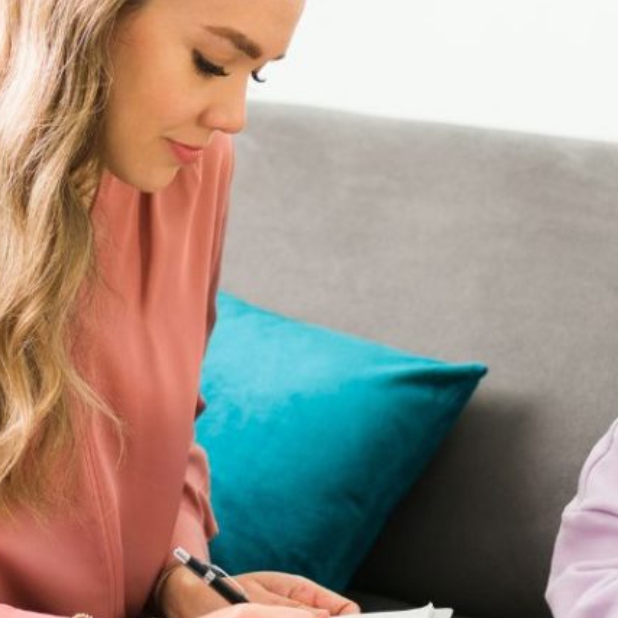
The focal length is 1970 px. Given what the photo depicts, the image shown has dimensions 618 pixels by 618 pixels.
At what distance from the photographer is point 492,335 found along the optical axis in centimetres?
207

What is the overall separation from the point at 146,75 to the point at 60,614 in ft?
1.41

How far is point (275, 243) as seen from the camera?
2.23 m

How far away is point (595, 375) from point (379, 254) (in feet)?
0.99

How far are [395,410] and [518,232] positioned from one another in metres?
0.27

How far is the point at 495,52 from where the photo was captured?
93.5 inches

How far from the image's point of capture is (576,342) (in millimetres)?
2030

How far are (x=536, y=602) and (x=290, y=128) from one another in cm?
64

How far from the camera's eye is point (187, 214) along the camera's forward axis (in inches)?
65.8

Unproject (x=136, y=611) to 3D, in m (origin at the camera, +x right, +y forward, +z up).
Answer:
(-0.15, 1.66, -0.26)

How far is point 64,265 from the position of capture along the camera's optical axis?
146cm

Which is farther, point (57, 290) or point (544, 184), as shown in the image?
point (544, 184)

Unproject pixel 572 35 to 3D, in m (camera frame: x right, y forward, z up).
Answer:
(0.31, 2.32, 0.32)

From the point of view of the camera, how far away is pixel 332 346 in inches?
80.5

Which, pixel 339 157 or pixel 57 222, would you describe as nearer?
pixel 57 222

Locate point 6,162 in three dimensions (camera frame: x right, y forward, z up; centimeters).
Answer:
(-22, 144, 11)

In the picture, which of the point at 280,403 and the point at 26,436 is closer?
the point at 26,436

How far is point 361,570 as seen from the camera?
6.89 ft

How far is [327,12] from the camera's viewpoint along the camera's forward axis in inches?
97.4

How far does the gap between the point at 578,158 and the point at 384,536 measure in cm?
46

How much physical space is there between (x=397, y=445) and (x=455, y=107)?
0.59 m
